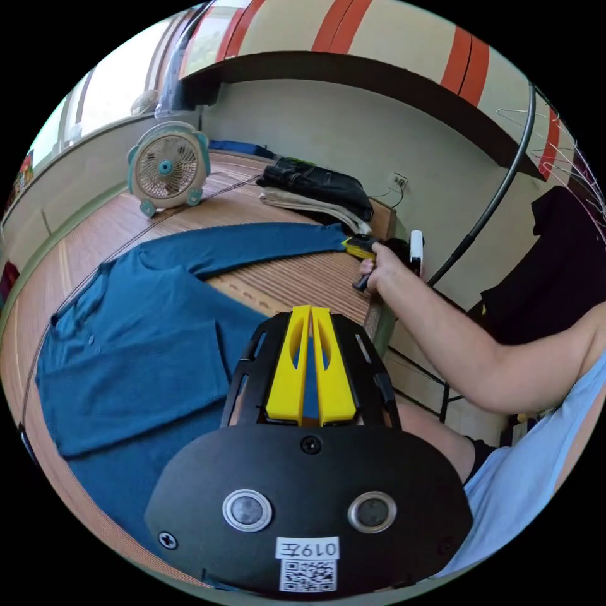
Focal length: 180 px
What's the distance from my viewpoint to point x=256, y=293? 36.9 cm
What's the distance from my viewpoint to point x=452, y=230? 96.9 cm
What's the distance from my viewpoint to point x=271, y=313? 35.2 cm
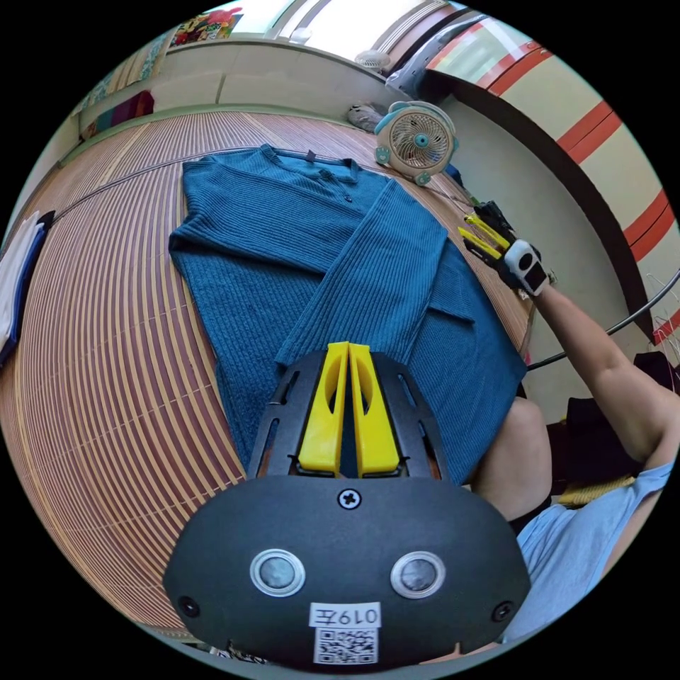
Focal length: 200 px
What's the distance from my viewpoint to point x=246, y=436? 13.9 cm
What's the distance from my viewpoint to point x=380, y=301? 26.9 cm
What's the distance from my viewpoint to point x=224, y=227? 19.1 cm
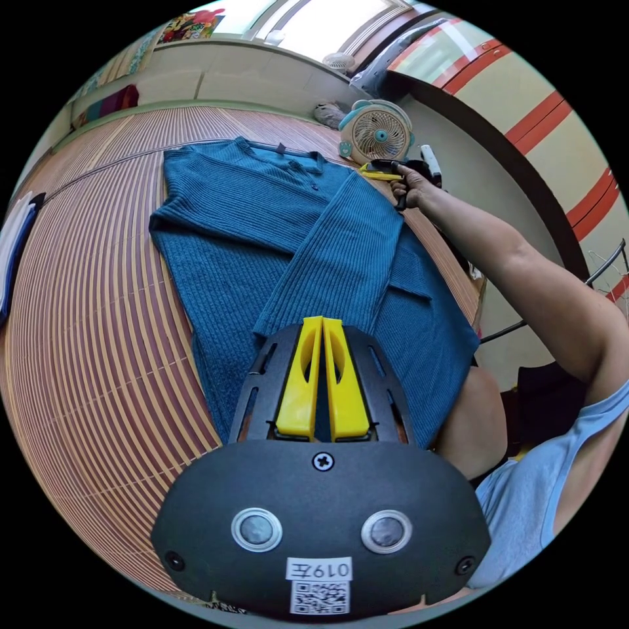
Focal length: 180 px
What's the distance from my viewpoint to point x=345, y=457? 4.7 cm
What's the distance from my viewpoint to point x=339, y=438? 6.2 cm
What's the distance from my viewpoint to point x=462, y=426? 33.6 cm
